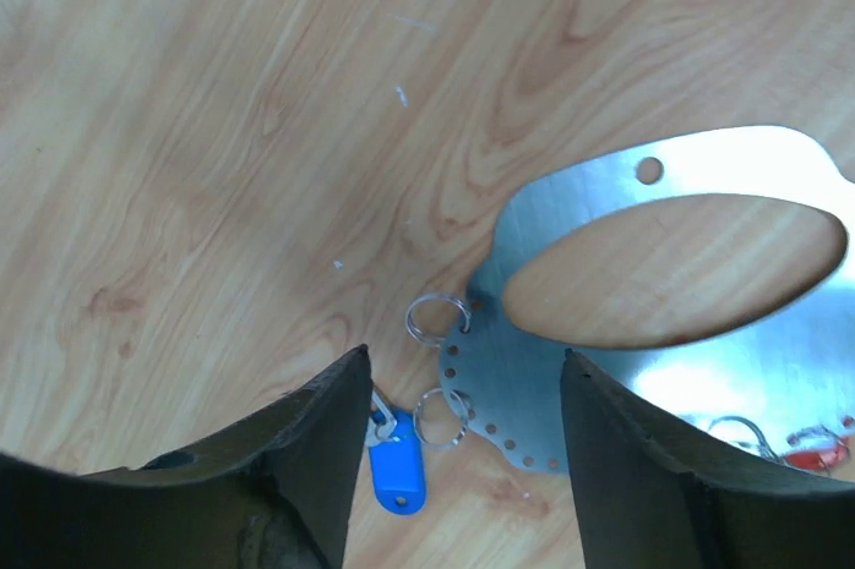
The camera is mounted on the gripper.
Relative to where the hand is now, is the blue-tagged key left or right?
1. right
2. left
2
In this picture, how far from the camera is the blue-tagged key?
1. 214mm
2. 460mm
1
